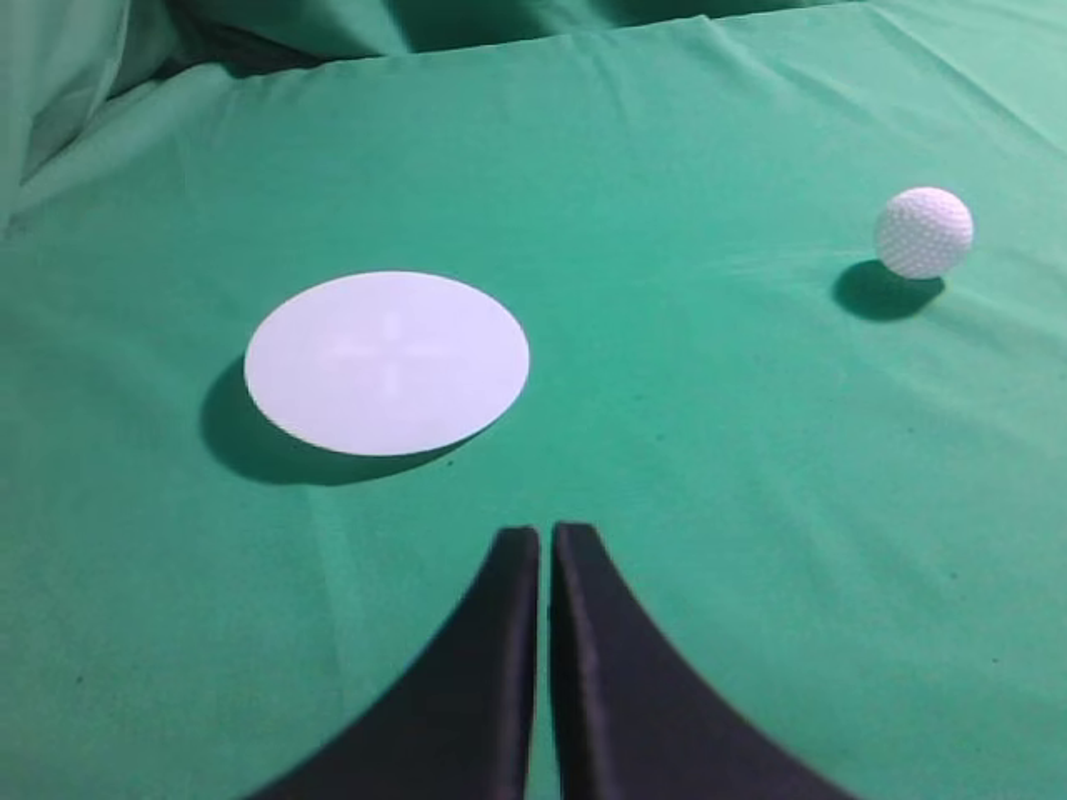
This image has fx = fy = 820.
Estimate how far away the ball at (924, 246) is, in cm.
35.3
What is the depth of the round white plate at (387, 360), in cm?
34.5
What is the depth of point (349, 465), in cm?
31.5
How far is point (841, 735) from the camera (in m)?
0.22
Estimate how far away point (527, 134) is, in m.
0.54
